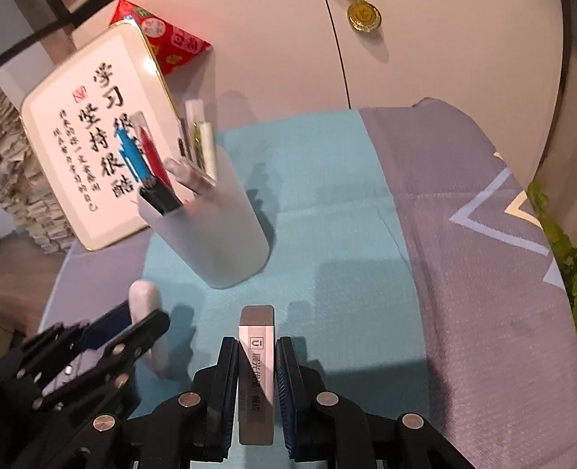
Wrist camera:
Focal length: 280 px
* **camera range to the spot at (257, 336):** 109 millimetres
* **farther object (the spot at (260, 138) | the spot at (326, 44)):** the spot at (326, 44)
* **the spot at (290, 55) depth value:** 469 millimetres
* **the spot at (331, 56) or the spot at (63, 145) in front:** the spot at (63, 145)
